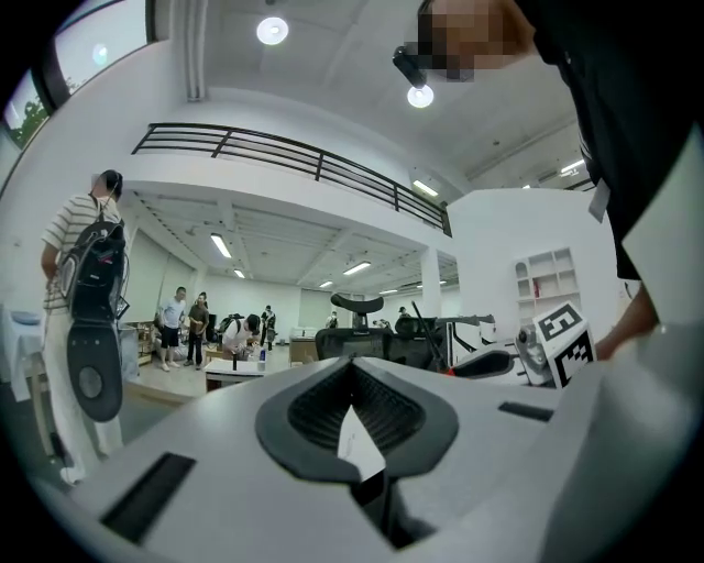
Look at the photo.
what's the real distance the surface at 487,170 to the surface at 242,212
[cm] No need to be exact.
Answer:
727 centimetres
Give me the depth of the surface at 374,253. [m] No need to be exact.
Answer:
3.90 metres
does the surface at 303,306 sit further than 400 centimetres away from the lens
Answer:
yes
